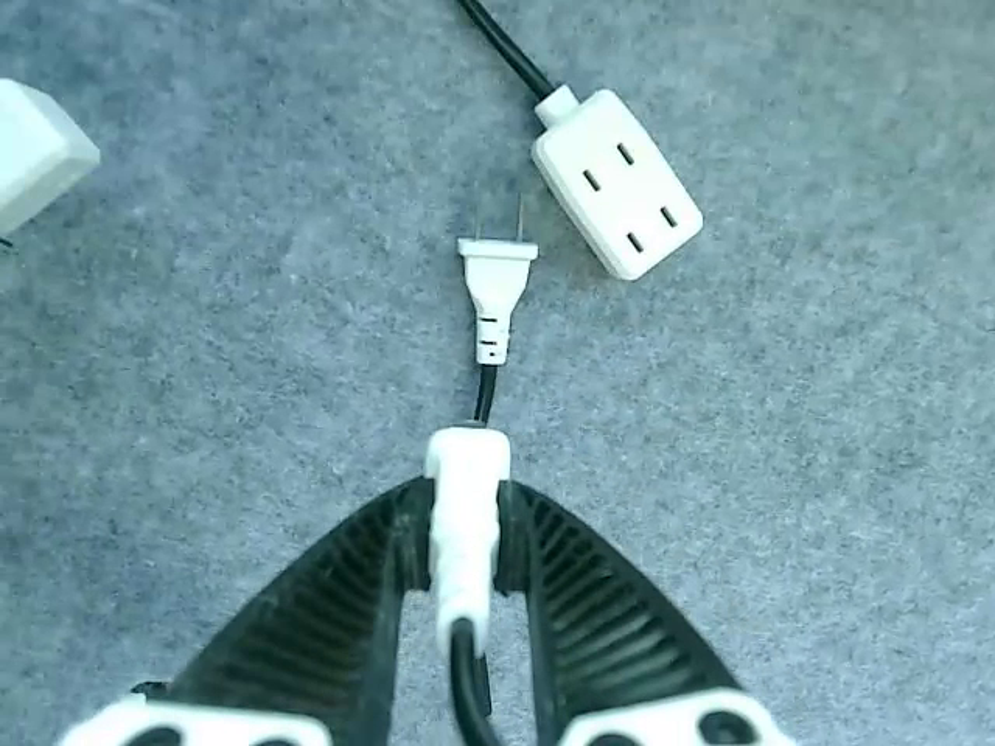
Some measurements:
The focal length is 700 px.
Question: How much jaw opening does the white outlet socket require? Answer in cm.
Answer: 3.1 cm

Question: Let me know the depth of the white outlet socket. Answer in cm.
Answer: 20.2 cm

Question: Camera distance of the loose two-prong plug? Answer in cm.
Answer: 21.4 cm

